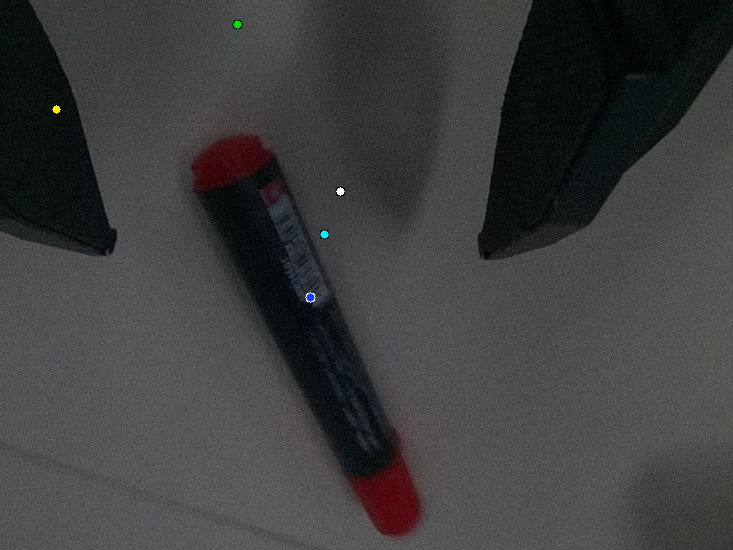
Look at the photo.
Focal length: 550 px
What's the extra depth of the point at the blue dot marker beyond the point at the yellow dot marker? ~4.4 centimetres.
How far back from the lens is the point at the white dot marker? ~12.3 centimetres.
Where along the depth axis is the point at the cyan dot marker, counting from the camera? ~12.9 centimetres.
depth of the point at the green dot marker ~10.5 centimetres.
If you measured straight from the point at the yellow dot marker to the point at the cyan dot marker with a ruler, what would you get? ~6.3 centimetres.
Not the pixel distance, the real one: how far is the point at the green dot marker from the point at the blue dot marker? ~5.9 centimetres.
